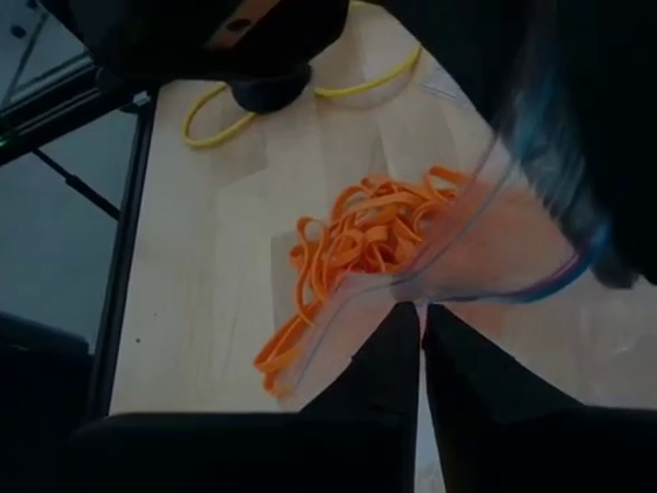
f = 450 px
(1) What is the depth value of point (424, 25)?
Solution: About 68 millimeters
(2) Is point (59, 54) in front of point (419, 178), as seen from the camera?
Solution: No
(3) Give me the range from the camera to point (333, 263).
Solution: About 237 millimeters
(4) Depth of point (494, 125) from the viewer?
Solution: About 67 millimeters
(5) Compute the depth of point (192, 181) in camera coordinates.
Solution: About 357 millimeters
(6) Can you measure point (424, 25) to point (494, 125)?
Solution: About 19 millimeters
